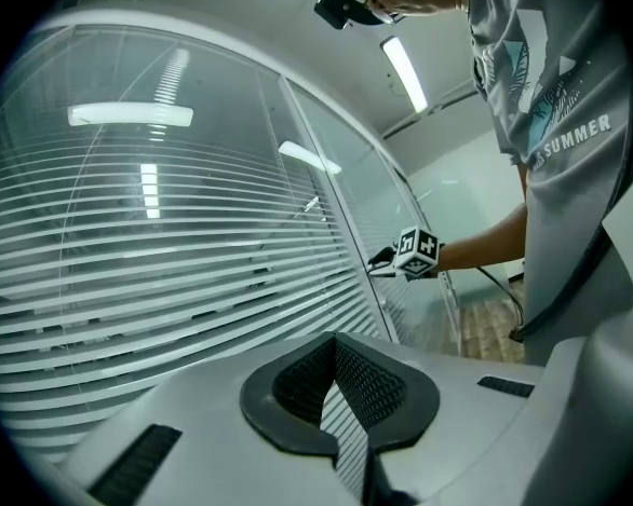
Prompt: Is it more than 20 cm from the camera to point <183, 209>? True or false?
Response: True

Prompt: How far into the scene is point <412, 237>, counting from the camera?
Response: Roughly 29.0 cm

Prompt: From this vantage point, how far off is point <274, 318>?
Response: Roughly 29.2 cm

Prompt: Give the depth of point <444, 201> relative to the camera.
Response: Roughly 206.2 cm

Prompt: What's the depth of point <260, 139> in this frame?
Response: Roughly 47.4 cm

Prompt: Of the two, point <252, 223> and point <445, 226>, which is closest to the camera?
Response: Point <252, 223>

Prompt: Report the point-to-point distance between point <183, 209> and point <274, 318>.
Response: Roughly 26.6 cm

